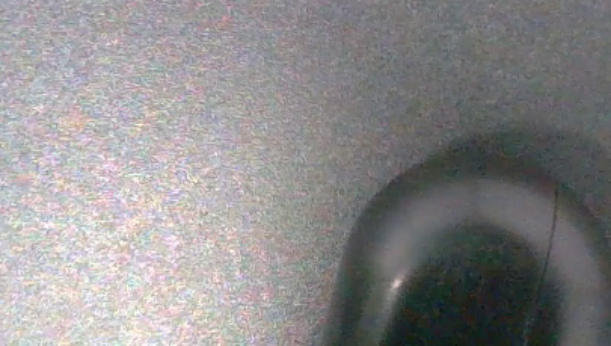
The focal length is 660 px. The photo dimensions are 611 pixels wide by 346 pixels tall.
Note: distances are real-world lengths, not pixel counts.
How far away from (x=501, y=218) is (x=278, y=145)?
0.125ft

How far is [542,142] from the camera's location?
0.10 m

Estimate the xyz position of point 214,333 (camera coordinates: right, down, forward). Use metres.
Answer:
(-0.015, 0.027, 0.115)

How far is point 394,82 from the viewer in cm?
10.3

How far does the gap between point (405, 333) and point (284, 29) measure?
5.0 centimetres

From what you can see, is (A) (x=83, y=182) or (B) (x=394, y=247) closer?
(B) (x=394, y=247)

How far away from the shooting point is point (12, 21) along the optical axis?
0.370 ft

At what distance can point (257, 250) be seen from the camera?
11.1 centimetres

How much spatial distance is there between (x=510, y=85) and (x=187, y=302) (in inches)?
2.55

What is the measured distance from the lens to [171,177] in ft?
0.37

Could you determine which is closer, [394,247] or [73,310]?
[394,247]

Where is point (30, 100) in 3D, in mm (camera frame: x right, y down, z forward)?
(-45, -12, 114)

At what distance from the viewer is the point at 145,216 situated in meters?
0.11

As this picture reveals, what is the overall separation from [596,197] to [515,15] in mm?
31

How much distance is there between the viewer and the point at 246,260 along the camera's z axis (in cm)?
11.2

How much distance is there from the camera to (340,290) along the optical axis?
0.10 meters

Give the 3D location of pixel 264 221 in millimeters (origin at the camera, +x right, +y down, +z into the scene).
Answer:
(-6, 8, 110)

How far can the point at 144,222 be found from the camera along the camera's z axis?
114 millimetres

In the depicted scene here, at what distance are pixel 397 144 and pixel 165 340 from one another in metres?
0.05
